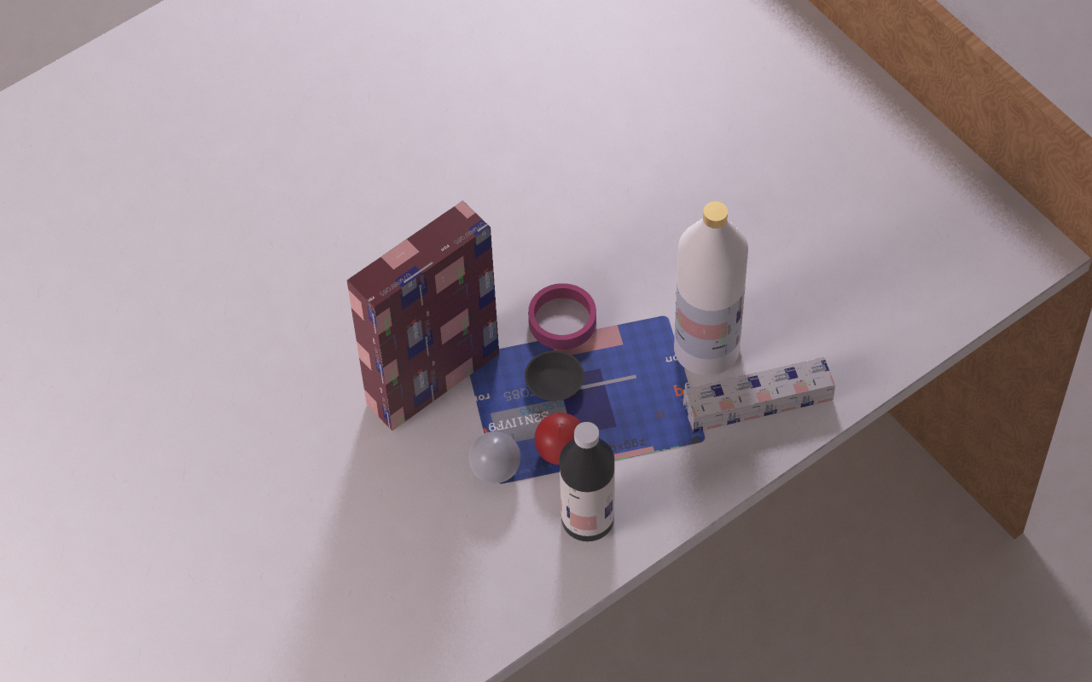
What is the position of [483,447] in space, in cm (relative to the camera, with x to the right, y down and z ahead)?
(-8.0, 13.6, 307.9)

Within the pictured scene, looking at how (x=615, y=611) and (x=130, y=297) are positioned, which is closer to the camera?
(x=130, y=297)

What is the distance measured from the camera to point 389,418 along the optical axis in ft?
10.312

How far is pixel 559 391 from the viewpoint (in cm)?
319.2

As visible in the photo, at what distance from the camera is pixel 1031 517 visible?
3.978m

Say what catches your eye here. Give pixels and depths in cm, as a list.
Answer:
- ball (494, 457): 307.2 cm
- box (758, 394): 314.3 cm

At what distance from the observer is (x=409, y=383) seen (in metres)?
3.111

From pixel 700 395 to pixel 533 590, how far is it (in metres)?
0.344

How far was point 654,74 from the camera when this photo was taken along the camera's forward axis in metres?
3.488

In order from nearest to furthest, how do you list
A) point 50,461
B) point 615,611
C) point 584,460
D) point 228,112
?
point 584,460 → point 50,461 → point 228,112 → point 615,611

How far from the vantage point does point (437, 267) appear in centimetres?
296.1

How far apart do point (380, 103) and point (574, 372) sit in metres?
0.542

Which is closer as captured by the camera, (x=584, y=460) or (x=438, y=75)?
(x=584, y=460)

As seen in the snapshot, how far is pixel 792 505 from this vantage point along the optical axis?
4000 mm

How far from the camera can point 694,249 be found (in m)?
3.005

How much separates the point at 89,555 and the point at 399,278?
552 millimetres

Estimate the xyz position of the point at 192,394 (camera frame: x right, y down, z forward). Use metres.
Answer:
(-0.471, 0.071, 3.207)

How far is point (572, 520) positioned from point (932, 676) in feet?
3.361
